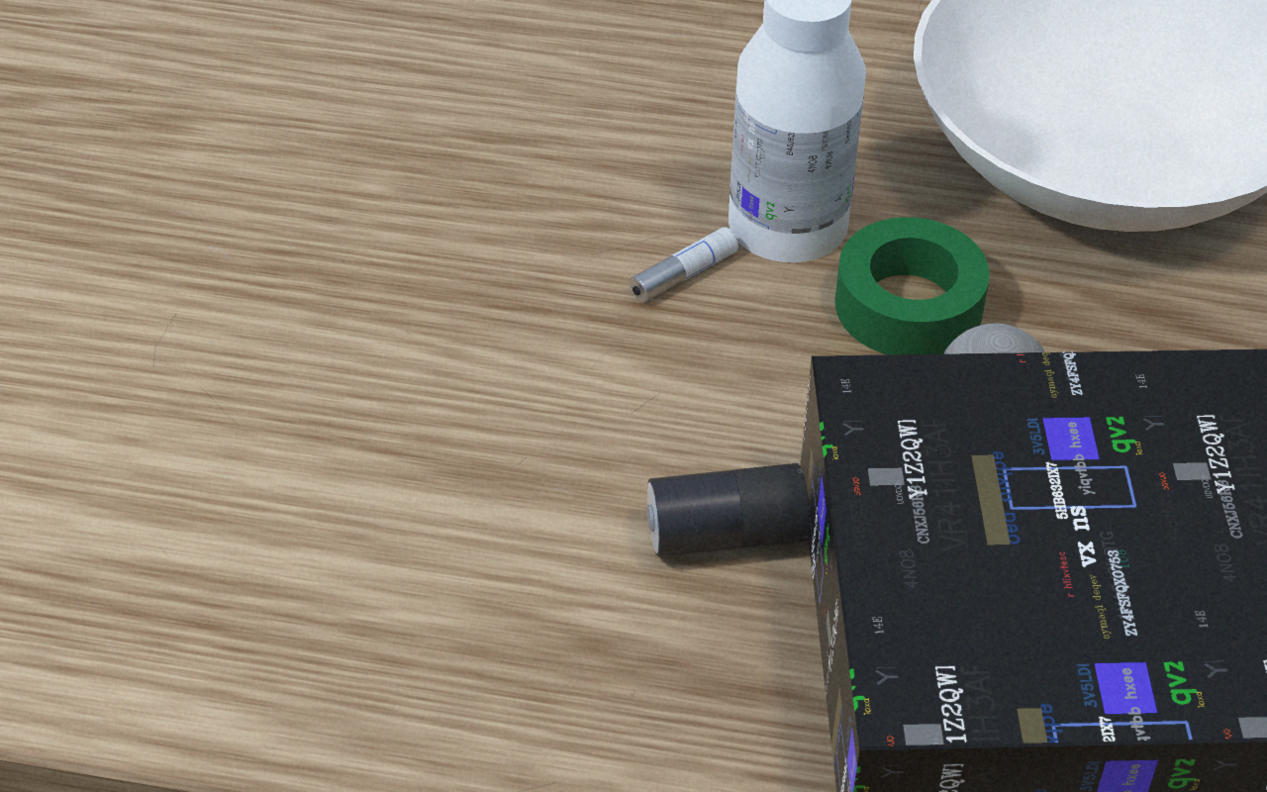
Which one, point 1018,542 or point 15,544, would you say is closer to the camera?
point 1018,542

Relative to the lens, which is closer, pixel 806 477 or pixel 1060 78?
pixel 806 477

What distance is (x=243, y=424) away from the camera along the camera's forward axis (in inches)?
31.49

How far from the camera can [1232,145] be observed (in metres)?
0.894

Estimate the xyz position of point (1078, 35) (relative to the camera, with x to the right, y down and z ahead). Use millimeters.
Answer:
(179, -145, 928)

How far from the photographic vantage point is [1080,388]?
0.741 metres

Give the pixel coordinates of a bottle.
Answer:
(796,131)

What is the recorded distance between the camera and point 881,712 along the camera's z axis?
65.5cm

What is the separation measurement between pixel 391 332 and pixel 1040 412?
0.240 meters

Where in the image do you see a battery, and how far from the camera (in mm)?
(683, 264), 844 mm

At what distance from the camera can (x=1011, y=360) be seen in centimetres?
74.9

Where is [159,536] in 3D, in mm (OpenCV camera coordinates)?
(-157, 47, 766)

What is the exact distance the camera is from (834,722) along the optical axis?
703 millimetres

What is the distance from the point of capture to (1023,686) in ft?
2.170

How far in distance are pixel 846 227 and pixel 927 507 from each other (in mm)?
187

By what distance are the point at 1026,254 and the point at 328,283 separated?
261 millimetres

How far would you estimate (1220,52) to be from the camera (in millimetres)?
913

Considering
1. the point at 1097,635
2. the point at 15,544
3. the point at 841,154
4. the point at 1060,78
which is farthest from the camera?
the point at 1060,78

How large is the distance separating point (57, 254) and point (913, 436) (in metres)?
0.335
